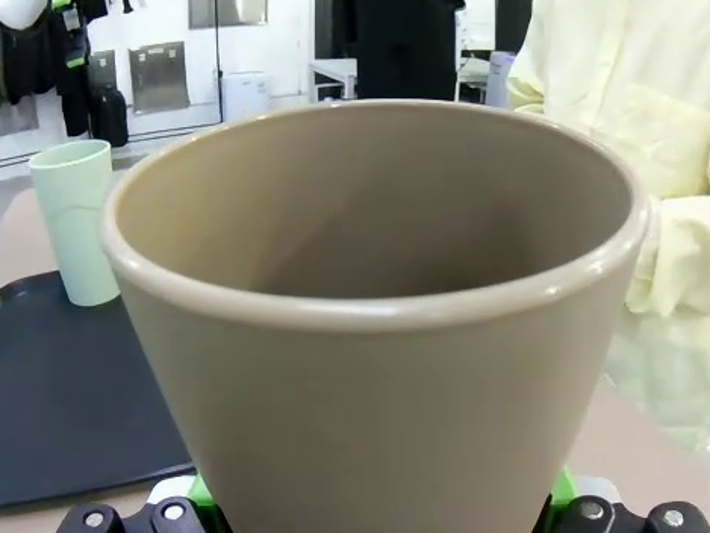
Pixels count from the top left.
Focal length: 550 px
<question>As seen in the photo, which lies farther from the camera: the surface at column 467, row 31 or the surface at column 62, row 302?
[a] the surface at column 467, row 31
[b] the surface at column 62, row 302</question>
<answer>a</answer>
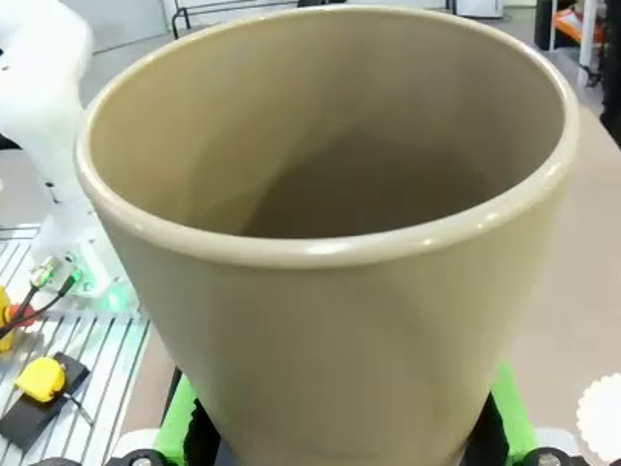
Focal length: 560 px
<question>As seen in the photo, which lies farther from the camera: the surface at column 379, row 0 or the surface at column 439, row 238?
[a] the surface at column 439, row 238
[b] the surface at column 379, row 0</question>
<answer>b</answer>
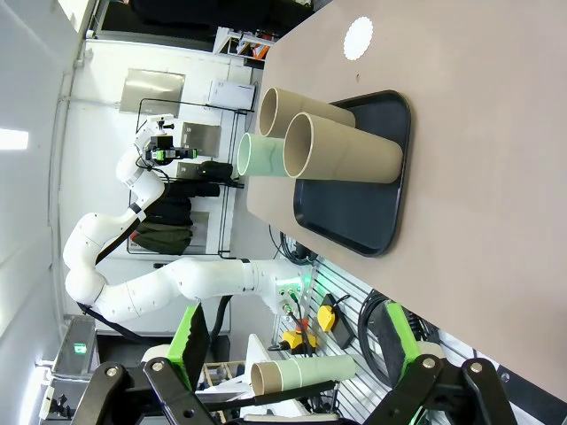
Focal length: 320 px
<question>As seen in the photo, which lies farther from the camera: the surface at column 315, row 188 or the surface at column 452, row 326?
[a] the surface at column 315, row 188
[b] the surface at column 452, row 326</question>
<answer>a</answer>
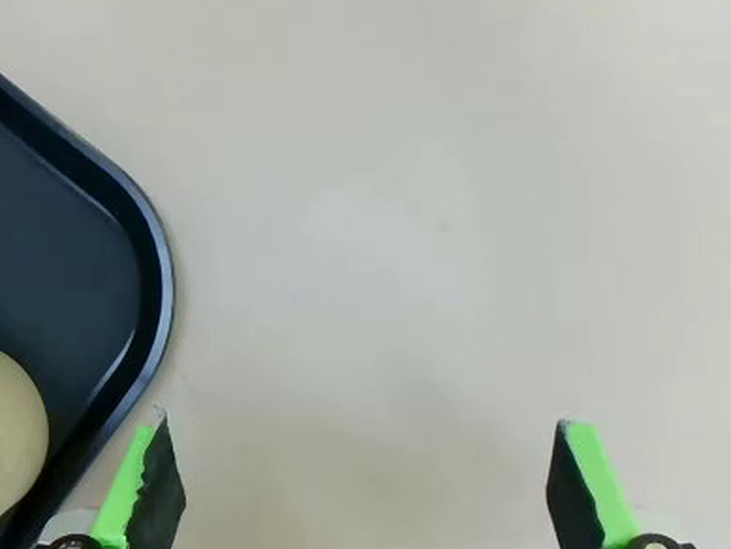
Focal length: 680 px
<question>As seen in the photo, which lies farther from the camera: the surface at column 621, row 266 or the surface at column 14, row 286?
[a] the surface at column 14, row 286
[b] the surface at column 621, row 266</question>
<answer>b</answer>
